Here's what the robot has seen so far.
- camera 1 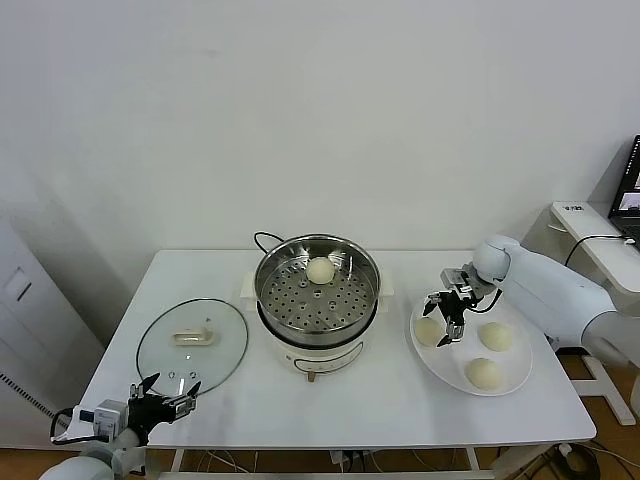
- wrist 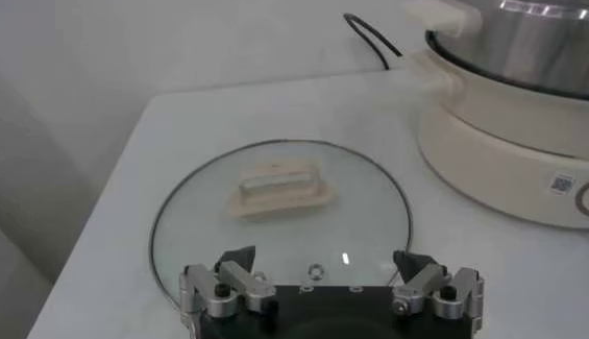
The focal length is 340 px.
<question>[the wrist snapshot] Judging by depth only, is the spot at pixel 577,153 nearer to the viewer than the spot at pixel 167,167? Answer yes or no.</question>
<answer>Yes.</answer>
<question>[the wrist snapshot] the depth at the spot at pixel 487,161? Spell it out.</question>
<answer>Thirty-five centimetres.</answer>
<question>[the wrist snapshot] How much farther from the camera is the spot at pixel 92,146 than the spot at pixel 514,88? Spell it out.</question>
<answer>Forty centimetres.</answer>
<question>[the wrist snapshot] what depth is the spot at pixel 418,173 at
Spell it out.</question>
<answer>Forty-three centimetres.</answer>
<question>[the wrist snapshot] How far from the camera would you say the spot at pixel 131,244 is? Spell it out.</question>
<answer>Thirty-seven centimetres.</answer>
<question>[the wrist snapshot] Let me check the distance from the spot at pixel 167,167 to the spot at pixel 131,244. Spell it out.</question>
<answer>Thirteen centimetres.</answer>
